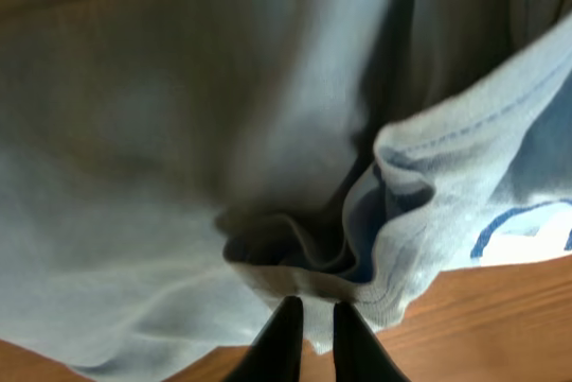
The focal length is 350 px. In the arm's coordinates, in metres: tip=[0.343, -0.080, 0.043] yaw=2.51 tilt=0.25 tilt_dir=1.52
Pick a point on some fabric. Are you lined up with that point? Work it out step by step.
Fabric: pixel (252, 152)
Going straight down, the gripper lands at: (313, 283)
Error right in the image ≈ -0.015 m
Error up in the image ≈ 0.036 m
Image right, in the arm's axes = (cos(yaw), sin(yaw)) = (cos(2.51), sin(2.51)) = (-0.807, 0.590)
Image up, in the arm's axes = (-sin(yaw), cos(yaw)) = (-0.590, -0.807)
Move = error right × image right + error up × image up = -0.015 × (-0.807, 0.590) + 0.036 × (-0.590, -0.807) = (-0.009, -0.038) m
Target = tip + move = (0.343, -0.080) + (-0.009, -0.038) = (0.334, -0.118) m
Length of the move = √((-0.009)² + (-0.038)²) = 0.039 m
Lined up (within 0.02 m)? 0.039 ≥ 0.02, so no
